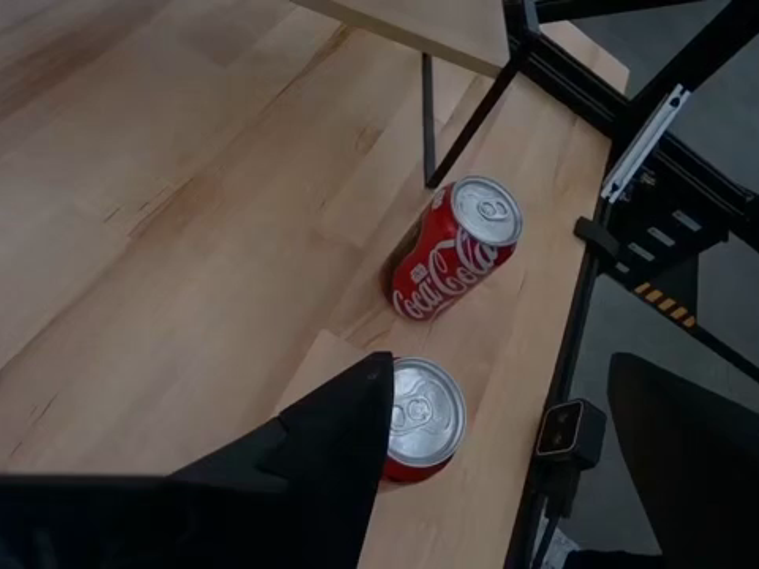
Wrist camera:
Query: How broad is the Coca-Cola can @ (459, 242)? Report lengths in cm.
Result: 5.8
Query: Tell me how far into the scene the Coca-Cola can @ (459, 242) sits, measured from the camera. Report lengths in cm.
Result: 32.4
